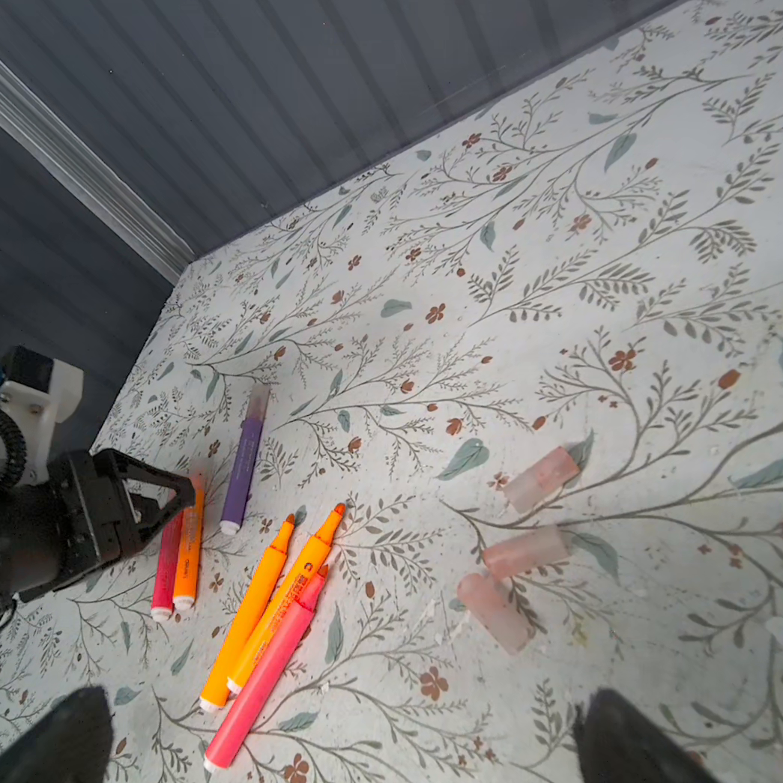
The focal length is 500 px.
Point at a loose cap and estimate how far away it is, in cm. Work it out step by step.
Pixel: (524, 551)
Opposite edges: (486, 568), (565, 538)
Size in the image = √((565 - 486)² + (568 - 538)²) = 85 px
Physical size ≈ 3.8 cm
Distance from the camera = focal length × physical size / size in the image = 500 × 3.8 / 85 = 22.4 cm
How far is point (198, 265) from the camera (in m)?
0.761
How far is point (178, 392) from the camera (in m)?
0.583
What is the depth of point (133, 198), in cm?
76.5
